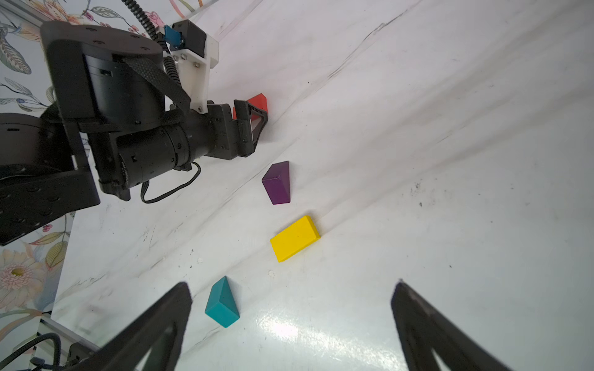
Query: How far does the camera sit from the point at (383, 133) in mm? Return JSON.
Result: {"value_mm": 253}
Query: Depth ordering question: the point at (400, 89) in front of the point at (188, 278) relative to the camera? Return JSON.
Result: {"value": true}
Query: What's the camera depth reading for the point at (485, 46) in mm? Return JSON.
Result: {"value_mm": 223}
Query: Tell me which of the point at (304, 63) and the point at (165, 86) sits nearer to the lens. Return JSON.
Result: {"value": "point at (165, 86)"}
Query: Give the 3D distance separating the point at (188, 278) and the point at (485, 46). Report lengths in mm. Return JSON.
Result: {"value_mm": 495}
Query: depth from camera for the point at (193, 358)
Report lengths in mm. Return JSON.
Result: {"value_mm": 311}
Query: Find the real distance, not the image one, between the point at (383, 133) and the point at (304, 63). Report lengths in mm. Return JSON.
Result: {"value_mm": 166}
